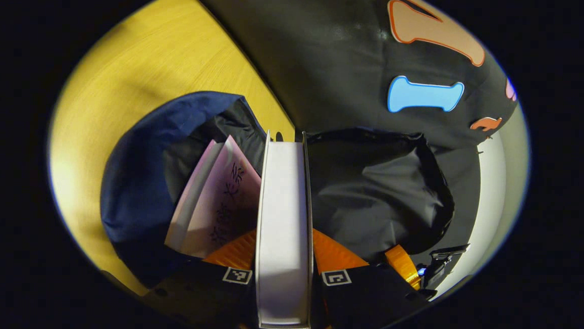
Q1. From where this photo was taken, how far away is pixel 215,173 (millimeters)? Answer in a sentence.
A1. That's 145 millimetres.

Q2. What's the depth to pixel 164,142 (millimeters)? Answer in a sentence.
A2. The depth is 109 millimetres.

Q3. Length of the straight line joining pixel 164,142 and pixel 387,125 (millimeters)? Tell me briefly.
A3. 539 millimetres or so.

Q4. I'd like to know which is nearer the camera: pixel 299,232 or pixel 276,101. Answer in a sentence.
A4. Pixel 299,232 is in front.

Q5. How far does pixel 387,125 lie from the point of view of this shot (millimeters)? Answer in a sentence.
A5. I'd say 432 millimetres.

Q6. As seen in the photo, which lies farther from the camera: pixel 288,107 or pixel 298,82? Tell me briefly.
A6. pixel 288,107

